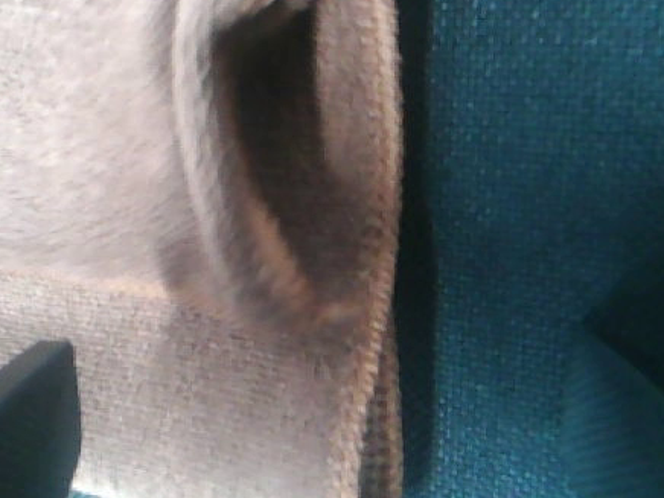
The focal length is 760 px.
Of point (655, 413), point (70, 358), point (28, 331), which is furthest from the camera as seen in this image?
point (28, 331)

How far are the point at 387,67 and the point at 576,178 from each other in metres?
0.033

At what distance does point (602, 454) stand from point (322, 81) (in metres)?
0.067

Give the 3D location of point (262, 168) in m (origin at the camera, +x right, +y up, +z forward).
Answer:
(-0.011, 0.013, 0.119)

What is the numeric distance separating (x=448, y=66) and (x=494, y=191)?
21mm

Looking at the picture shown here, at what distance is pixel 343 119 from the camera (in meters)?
0.114

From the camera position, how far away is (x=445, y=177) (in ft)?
0.397

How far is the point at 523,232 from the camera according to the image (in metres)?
0.121

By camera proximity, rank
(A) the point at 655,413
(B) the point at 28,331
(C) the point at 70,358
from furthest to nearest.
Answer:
(B) the point at 28,331, (C) the point at 70,358, (A) the point at 655,413

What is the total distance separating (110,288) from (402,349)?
53 mm

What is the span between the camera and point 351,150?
11.5 cm

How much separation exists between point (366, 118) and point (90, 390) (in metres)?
0.070

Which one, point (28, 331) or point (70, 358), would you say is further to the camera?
point (28, 331)

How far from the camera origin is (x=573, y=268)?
12.0cm

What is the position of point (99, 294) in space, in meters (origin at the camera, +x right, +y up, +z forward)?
(-0.042, -0.008, 0.138)

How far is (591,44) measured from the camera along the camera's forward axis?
10.7cm

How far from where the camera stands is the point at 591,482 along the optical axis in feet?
0.375

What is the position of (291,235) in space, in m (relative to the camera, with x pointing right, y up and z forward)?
(-0.006, 0.002, 0.120)

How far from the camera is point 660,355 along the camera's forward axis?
11.8 cm

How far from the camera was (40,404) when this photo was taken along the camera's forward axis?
0.105 metres

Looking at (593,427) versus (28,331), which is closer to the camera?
(593,427)

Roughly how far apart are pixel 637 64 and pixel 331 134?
0.146 ft
